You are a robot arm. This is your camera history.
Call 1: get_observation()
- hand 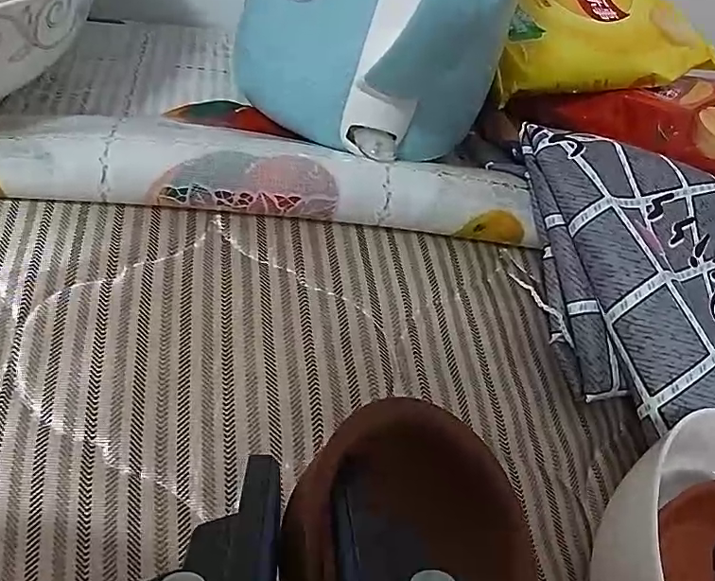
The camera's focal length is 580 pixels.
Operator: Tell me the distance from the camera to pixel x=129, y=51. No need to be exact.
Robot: 323 millimeters from the camera.
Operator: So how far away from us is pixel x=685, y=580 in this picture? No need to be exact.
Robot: The camera is 171 millimeters from pixel x=685, y=580.
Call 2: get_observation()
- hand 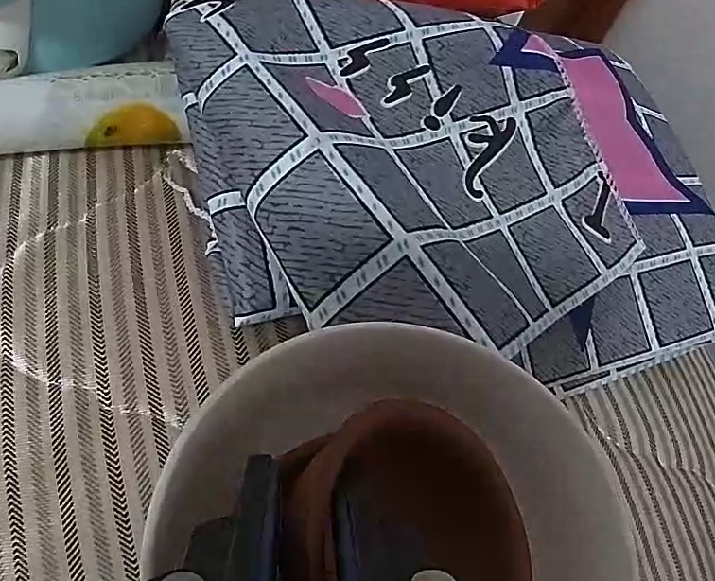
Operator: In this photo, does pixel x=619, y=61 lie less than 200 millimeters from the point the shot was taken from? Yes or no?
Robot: No
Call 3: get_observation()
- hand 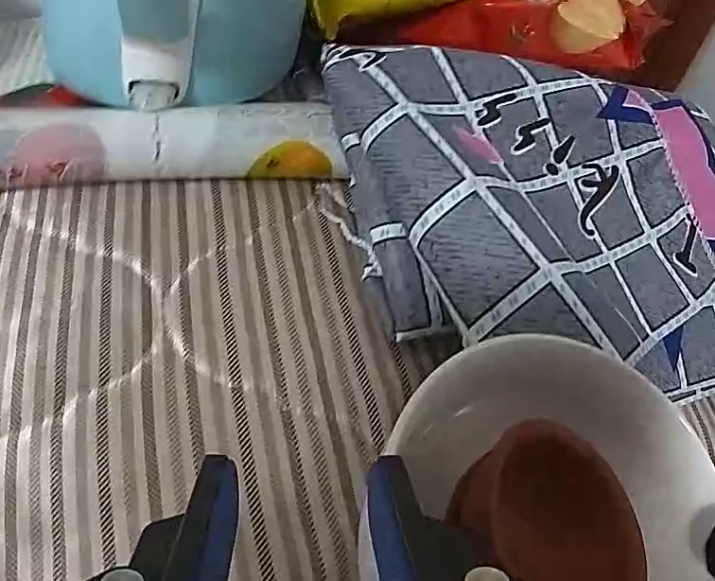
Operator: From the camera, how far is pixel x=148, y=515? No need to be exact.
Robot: 165 millimeters, roughly.
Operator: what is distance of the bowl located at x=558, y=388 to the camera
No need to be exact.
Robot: It's roughly 177 millimeters from the lens.
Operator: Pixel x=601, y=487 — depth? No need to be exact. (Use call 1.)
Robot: It's 231 millimeters away.
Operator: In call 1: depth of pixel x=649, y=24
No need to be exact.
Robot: It's about 332 millimeters away.
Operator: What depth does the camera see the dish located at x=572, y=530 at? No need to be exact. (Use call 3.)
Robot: The dish located at x=572, y=530 sits about 156 millimeters away.
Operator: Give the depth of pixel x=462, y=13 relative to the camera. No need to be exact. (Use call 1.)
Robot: I'd say 191 millimeters.
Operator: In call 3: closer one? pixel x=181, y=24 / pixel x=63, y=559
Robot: pixel x=63, y=559
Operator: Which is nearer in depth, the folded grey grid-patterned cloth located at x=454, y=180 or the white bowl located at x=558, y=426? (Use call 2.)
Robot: It looks like the white bowl is nearer.
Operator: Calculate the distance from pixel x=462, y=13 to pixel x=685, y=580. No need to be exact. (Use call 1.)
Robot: Around 222 millimeters.
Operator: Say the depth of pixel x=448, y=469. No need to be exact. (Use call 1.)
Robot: It's about 137 millimeters away.
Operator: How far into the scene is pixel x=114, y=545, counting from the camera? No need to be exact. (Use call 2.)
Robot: Its depth is about 144 millimeters.
